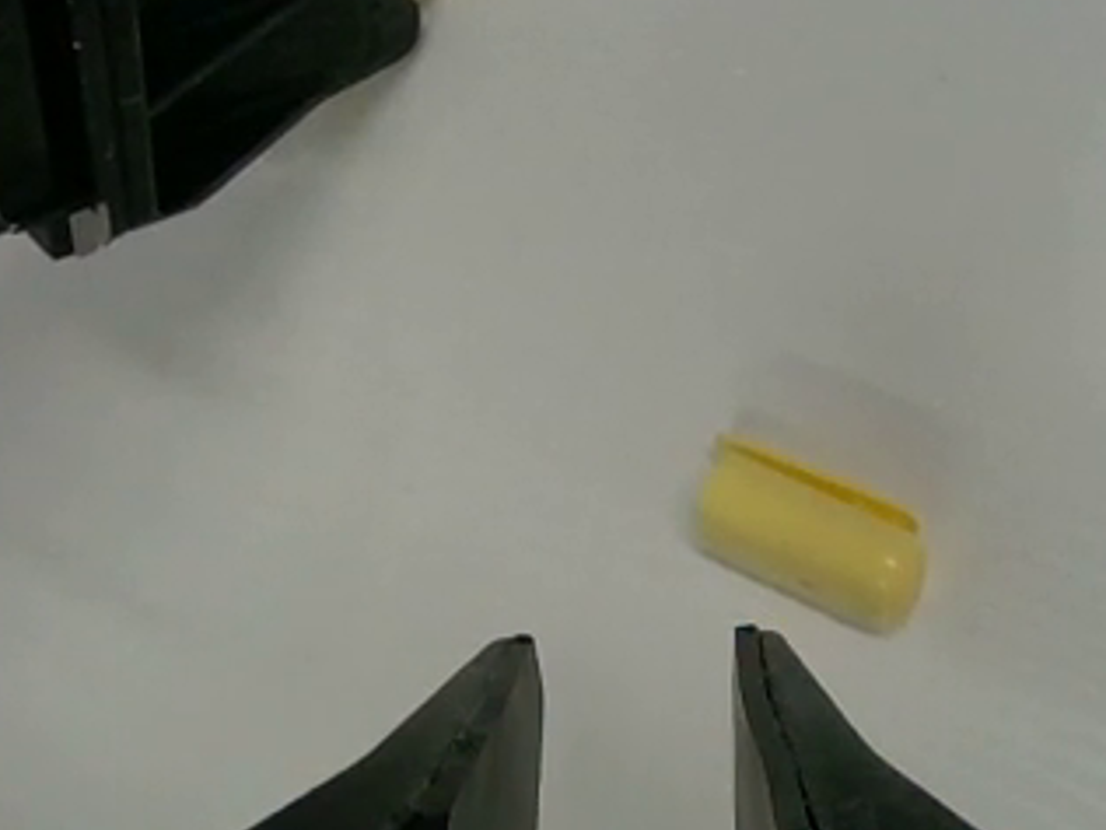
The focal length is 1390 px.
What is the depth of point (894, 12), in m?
0.257
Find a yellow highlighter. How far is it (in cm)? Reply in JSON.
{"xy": [803, 530], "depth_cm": 24.1}
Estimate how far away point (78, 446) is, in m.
0.313
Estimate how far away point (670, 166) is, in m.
0.270
